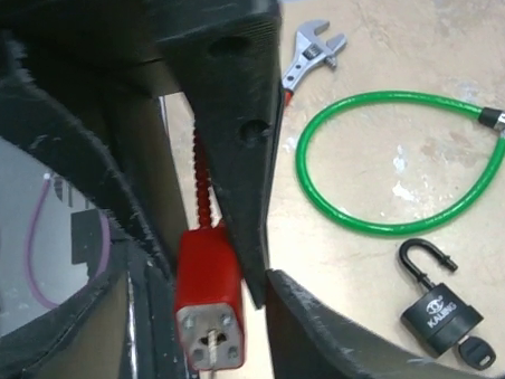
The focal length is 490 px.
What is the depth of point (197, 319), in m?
0.134
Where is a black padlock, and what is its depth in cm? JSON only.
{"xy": [440, 319], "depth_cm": 44.1}
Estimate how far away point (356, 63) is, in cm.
61.9
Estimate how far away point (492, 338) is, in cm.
45.1
